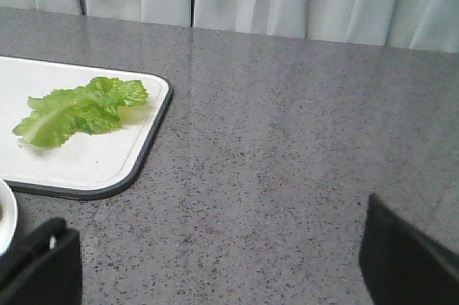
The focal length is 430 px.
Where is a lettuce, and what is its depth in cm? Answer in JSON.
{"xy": [85, 109], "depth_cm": 48.0}
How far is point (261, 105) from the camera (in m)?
0.55
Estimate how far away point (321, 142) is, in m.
0.49
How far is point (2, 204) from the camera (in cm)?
35.3
